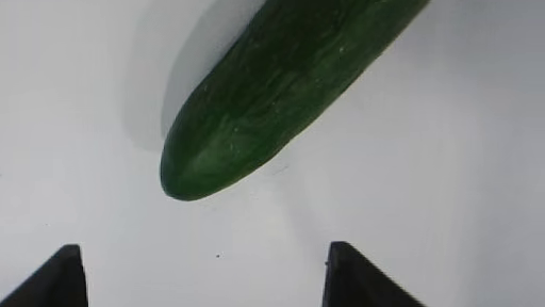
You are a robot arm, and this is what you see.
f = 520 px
Say whether the cucumber at (311,52) is less than 15 centimeters from the pincer tips. (yes/no)
Answer:
Yes.
